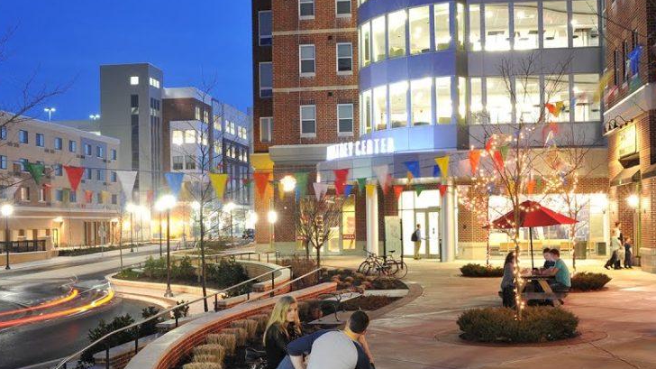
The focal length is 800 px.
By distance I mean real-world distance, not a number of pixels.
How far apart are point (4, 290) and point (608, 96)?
28.1 meters

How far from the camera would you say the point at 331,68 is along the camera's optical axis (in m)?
48.9

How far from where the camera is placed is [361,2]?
43721mm

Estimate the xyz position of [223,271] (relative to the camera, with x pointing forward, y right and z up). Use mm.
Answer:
(30915, -4030, -3350)

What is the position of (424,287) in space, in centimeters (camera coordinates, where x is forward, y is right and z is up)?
(2559, 310, -329)

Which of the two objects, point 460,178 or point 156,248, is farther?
point 156,248

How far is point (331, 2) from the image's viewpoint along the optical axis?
48.9 metres

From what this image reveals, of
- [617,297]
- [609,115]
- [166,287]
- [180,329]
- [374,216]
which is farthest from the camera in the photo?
[374,216]

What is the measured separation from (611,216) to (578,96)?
6235mm

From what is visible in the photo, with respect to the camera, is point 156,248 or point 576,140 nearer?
point 576,140

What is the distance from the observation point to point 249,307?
51.8 feet

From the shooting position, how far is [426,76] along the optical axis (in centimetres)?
3987

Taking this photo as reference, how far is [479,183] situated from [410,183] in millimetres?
4110

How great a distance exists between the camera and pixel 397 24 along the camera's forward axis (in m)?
41.3

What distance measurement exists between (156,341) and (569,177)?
2744 cm

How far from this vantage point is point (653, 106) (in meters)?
29.1

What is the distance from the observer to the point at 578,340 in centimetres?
1360

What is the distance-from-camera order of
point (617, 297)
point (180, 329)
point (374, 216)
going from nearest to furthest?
point (180, 329) → point (617, 297) → point (374, 216)

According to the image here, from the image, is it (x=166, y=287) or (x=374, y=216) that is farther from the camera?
(x=374, y=216)

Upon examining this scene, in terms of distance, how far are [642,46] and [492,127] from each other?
9.44 meters

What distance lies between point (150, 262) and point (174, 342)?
83.3 ft

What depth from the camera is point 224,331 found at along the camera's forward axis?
13802 mm

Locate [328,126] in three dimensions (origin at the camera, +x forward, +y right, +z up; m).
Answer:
(48.69, 0.03, 3.51)
